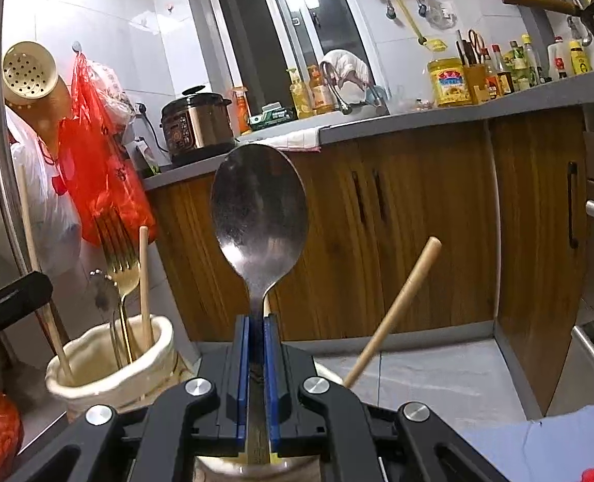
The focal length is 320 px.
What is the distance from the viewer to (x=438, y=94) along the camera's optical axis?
111.5 centimetres

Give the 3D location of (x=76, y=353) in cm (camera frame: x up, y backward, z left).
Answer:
(-7.0, -15.1, 13.3)

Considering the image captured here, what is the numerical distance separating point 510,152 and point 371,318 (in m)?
0.687

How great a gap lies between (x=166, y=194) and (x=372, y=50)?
3.923 feet

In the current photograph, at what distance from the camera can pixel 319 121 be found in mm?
1428

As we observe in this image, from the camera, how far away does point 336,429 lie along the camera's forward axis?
64 millimetres

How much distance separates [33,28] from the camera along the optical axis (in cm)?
57.7

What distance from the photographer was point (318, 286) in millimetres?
1049

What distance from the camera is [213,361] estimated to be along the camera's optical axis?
0.091 meters

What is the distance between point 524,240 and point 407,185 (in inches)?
14.88

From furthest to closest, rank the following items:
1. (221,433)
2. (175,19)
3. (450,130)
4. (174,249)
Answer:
(175,19), (174,249), (450,130), (221,433)

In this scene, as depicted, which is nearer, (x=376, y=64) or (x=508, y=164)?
(x=508, y=164)

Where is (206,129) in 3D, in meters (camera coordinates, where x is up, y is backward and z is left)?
(0.423, -1.110, 0.330)

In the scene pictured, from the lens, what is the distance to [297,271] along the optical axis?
104.9cm

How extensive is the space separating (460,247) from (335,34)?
125.8 centimetres

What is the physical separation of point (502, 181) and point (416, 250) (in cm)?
34.9

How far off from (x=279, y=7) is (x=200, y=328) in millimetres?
1689

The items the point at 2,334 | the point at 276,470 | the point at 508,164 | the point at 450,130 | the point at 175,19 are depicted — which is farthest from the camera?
the point at 175,19

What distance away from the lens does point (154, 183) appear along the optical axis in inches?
41.01

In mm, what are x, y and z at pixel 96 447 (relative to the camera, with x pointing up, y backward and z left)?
(-45, -47, 41)

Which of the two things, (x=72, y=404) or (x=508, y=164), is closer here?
(x=72, y=404)

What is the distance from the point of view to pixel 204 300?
1172 mm
